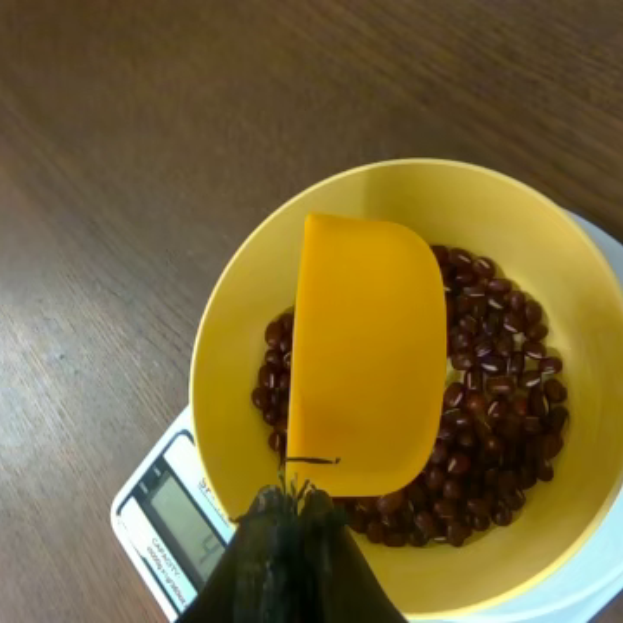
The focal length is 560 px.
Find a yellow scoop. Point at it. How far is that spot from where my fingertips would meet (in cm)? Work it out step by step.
Where the fingertips would meet: at (298, 516), depth ≈ 9.5 cm
Yellow scoop: at (367, 372), depth ≈ 11.1 cm
Forward = object depth − fingertip depth = 11.1 − 9.5 = 1.6 cm
Right of the fingertips ≈ 1.4 cm
Down from the fingertips ≈ -2.3 cm
Distance = √(forward² + right² + down²) = √(1.6² + 1.4² + (-2.3)²) = 3.1 cm
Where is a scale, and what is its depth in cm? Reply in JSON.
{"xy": [172, 526], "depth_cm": 23.5}
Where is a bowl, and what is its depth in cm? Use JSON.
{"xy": [471, 210], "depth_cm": 16.5}
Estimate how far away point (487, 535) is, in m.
0.161
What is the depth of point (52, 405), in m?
0.301
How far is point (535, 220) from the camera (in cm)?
14.8
